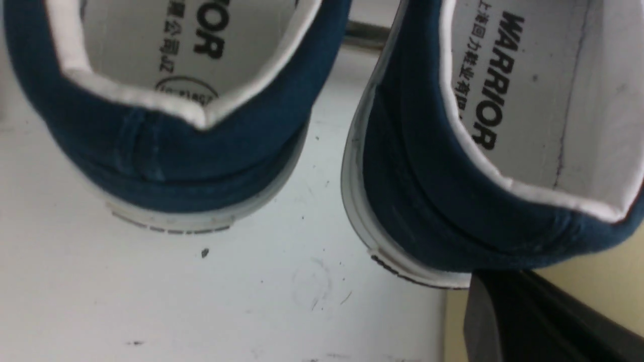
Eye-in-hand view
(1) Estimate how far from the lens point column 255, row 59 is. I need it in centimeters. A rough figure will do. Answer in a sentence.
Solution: The depth of point column 255, row 59 is 13 cm.
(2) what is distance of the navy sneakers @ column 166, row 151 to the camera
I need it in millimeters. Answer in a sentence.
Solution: From where the picture was taken, the navy sneakers @ column 166, row 151 is about 74 mm away.
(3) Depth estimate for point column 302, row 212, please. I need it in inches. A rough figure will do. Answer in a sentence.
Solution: Point column 302, row 212 lies at roughly 9 in from the camera.
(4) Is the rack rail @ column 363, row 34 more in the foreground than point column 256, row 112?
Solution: Nope
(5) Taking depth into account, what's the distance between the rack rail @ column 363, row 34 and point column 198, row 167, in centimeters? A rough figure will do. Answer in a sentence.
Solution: The vector from the rack rail @ column 363, row 34 to point column 198, row 167 has a length of 12 cm.
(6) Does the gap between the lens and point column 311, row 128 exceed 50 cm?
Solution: Nope
